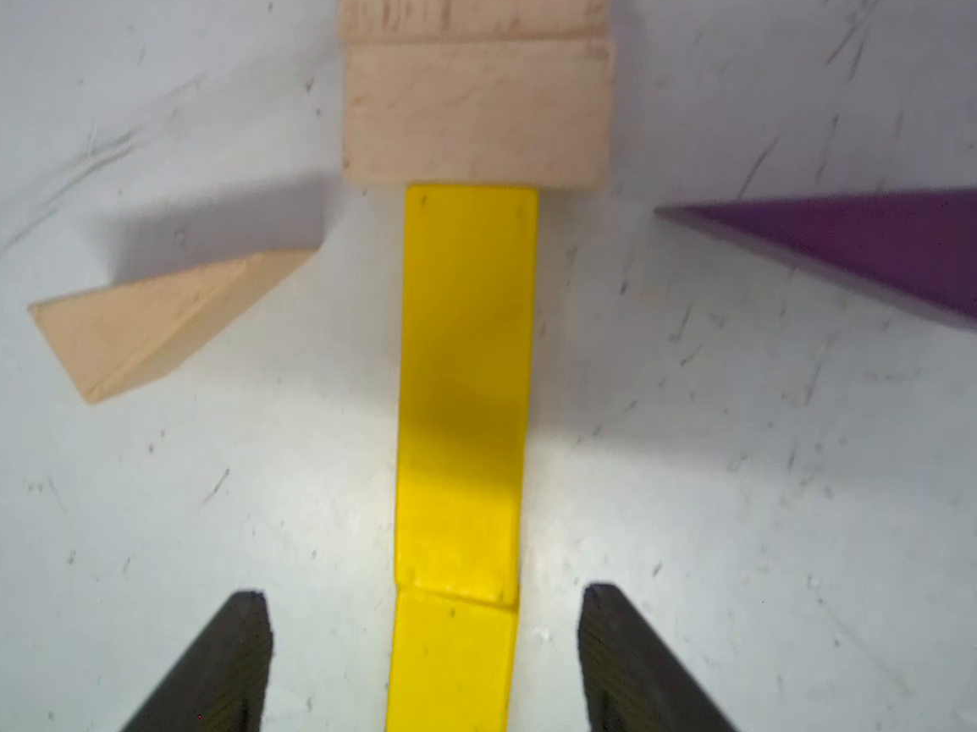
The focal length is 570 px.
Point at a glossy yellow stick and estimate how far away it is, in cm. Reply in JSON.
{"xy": [465, 398], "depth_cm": 13.3}
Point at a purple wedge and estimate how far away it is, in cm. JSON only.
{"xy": [917, 256], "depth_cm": 9.9}
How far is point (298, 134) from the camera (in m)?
0.149
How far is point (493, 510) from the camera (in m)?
0.134
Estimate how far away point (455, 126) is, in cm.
12.7
